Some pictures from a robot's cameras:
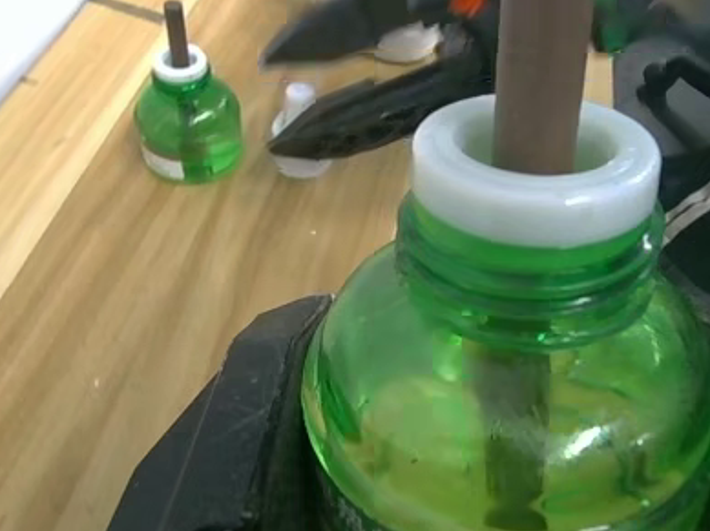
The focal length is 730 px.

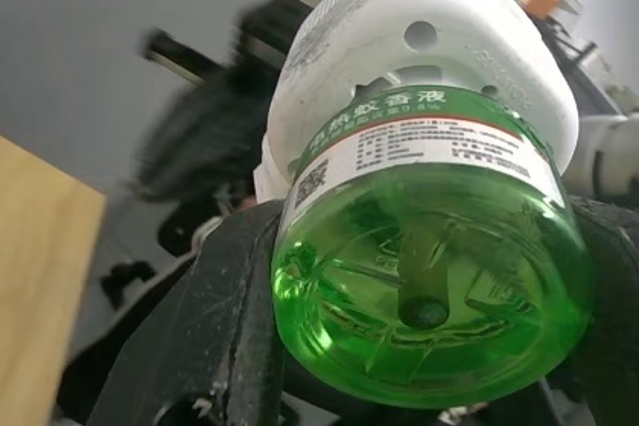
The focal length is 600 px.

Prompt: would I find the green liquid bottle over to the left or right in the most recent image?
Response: Right

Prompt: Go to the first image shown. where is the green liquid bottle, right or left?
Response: Left

